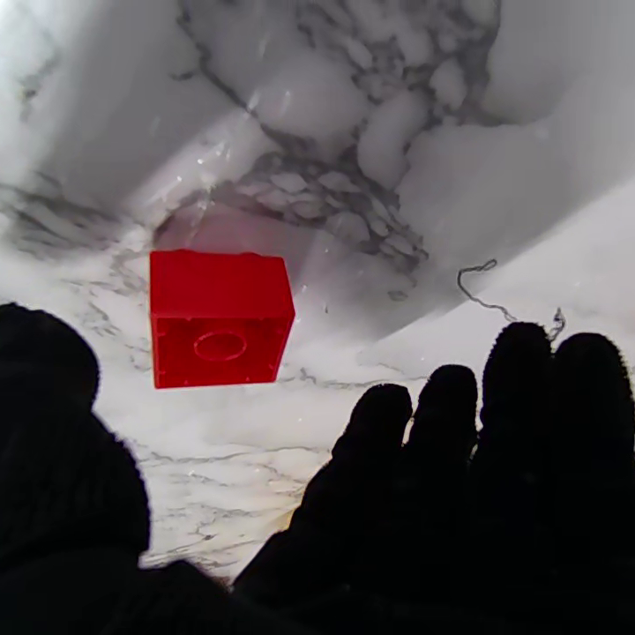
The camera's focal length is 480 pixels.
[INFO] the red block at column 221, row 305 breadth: 0.031 meters
